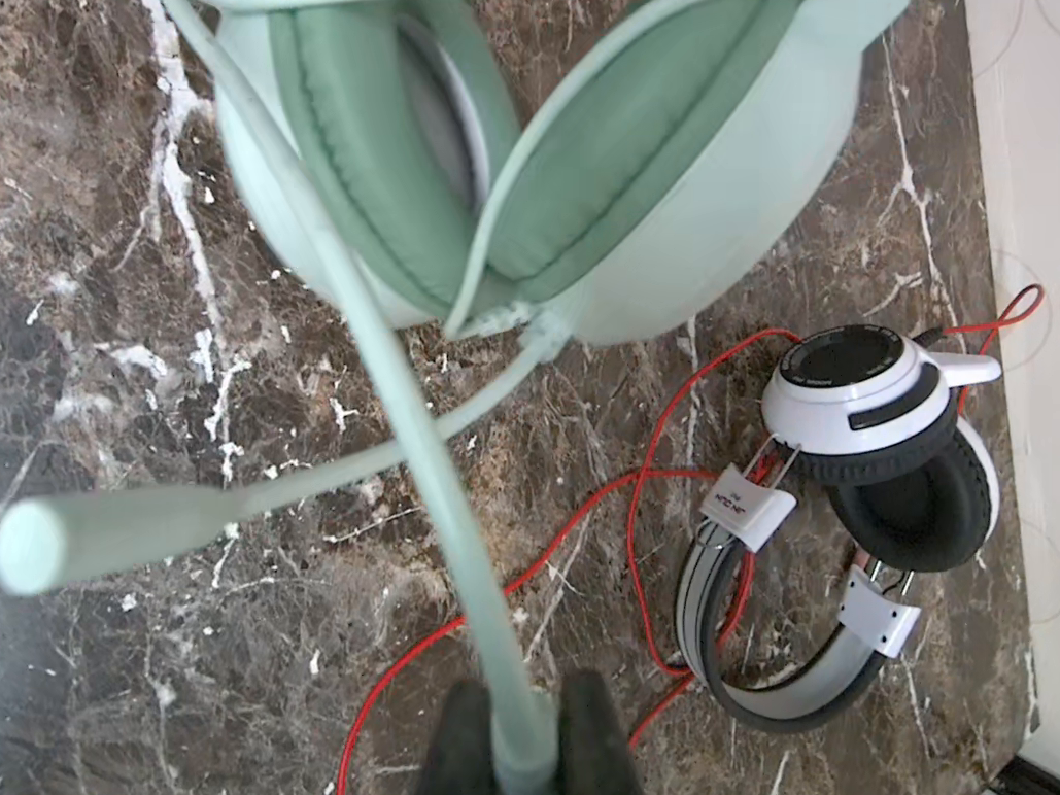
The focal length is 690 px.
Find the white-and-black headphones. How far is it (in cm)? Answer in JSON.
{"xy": [861, 420], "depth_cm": 36.0}
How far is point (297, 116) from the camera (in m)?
0.146
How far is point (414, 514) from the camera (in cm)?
32.9
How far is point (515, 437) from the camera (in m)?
0.352
